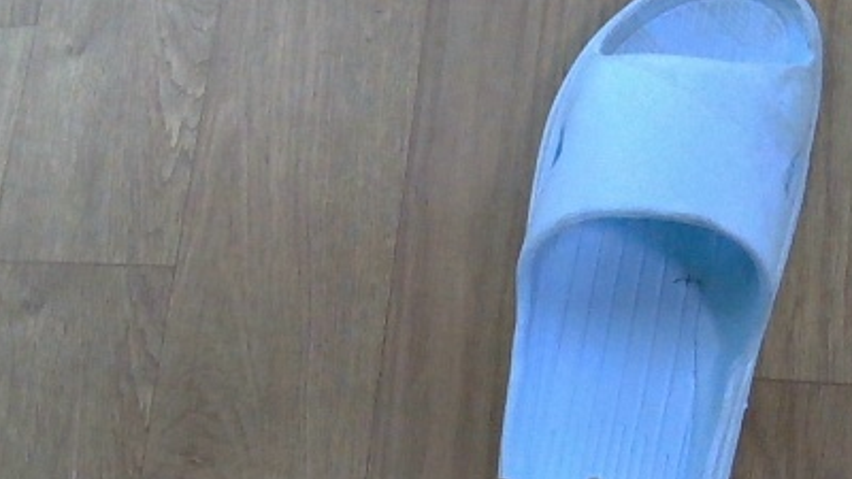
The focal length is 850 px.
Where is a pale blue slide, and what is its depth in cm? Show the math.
Pixel: (678, 130)
Endpoints: (522, 252), (773, 302)
Span in the image = sqrt((773 - 522)**2 + (302 - 252)**2) = 256 px
Physical span ~ 8.1 cm
Depth = focal length * physical span / span in the image = 850 * 8.1 / 256 = 26.9 cm
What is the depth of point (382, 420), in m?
0.33
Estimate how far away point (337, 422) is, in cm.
33.4
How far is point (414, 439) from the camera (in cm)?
32.4
